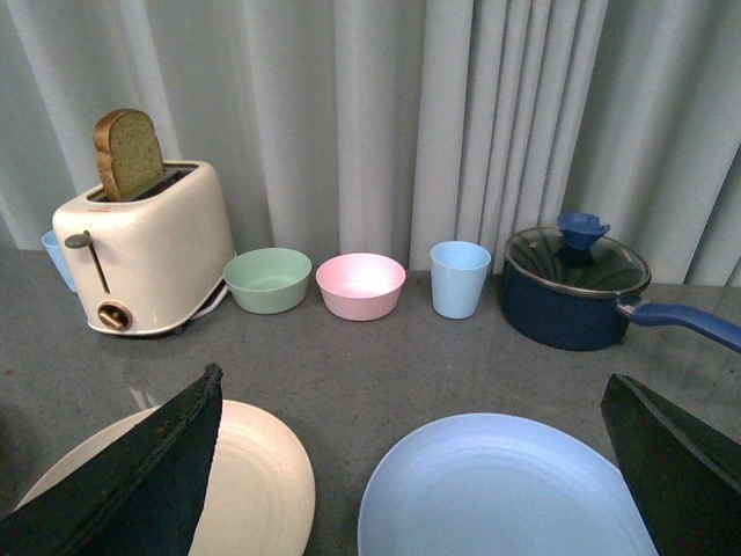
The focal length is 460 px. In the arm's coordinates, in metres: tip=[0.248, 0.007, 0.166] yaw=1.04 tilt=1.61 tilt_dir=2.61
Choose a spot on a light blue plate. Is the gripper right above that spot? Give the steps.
Light blue plate: pixel (504, 492)
Going straight down, the gripper lands: below the image
Gap right in the image ≈ 0.094 m
Gap up in the image ≈ 0.177 m
Image right, in the arm's axes = (cos(yaw), sin(yaw)) = (cos(1.04), sin(1.04)) = (0.506, 0.862)
Image up, in the arm's axes = (-sin(yaw), cos(yaw)) = (-0.862, 0.506)
Move = gap right * image right + gap up * image up = 0.094 * (0.506, 0.862) + 0.177 * (-0.862, 0.506) = (-0.105, 0.171) m
Goal = tip + move = (0.248, 0.007) + (-0.105, 0.171) = (0.143, 0.178) m
Distance to move = sqrt((-0.105)^2 + 0.171^2) = 0.201 m
Lined up (within 0.02 m)? 0.201 >= 0.02, so no
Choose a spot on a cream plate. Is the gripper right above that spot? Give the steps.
Cream plate: pixel (250, 485)
Going straight down, the gripper lands: below the image
Gap right in the image ≈ -0.115 m
Gap up in the image ≈ 0.176 m
Image right, in the arm's axes = (cos(yaw), sin(yaw)) = (cos(1.04), sin(1.04)) = (0.506, 0.862)
Image up, in the arm's axes = (-sin(yaw), cos(yaw)) = (-0.862, 0.506)
Move = gap right * image right + gap up * image up = -0.115 * (0.506, 0.862) + 0.176 * (-0.862, 0.506) = (-0.210, -0.010) m
Goal = tip + move = (0.248, 0.007) + (-0.210, -0.010) = (0.038, -0.003) m
Distance to move = sqrt((-0.210)^2 + (-0.010)^2) = 0.210 m
Lined up (within 0.02 m)? 0.210 >= 0.02, so no
